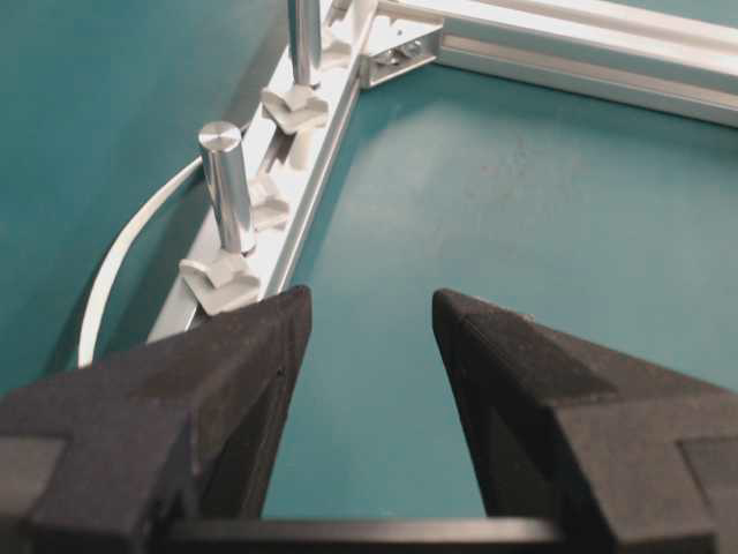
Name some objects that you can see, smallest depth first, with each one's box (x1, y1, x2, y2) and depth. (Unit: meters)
1. metal cylindrical peg: [198, 121, 256, 253], 0.205 m
2. aluminum profile rail: [149, 0, 378, 340], 0.247 m
3. metal cylindrical peg: [287, 0, 322, 87], 0.259 m
4. white cable: [78, 157, 202, 367], 0.263 m
5. aluminum profile rail: [393, 0, 738, 127], 0.314 m
6. metal corner bracket: [149, 0, 738, 340], 0.314 m

